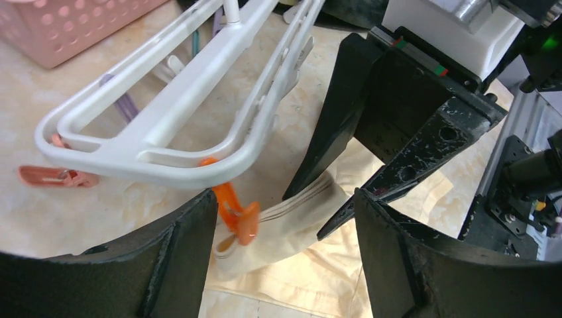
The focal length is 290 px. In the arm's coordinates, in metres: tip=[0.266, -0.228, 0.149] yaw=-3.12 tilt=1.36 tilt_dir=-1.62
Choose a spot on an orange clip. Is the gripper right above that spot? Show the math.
Orange clip: at (240, 218)
Going straight down, the gripper lands at: (259, 223)
Gap right in the image ≈ -0.016 m
Gap up in the image ≈ -0.002 m
Image right, in the arm's axes = (cos(yaw), sin(yaw)) = (cos(-3.12), sin(-3.12)) = (-1.000, -0.022)
Image up, in the arm's axes = (-sin(yaw), cos(yaw)) = (0.022, -1.000)
Move = gap right × image right + gap up × image up = -0.016 × (-1.000, -0.022) + (-0.002) × (0.022, -1.000) = (0.016, 0.002) m
Target = tip + move = (0.266, -0.228) + (0.016, 0.002) = (0.282, -0.226) m
Distance to move = √(0.016² + 0.002²) = 0.016 m
Lined up (within 0.02 m)? 0.016 < 0.02, so yes
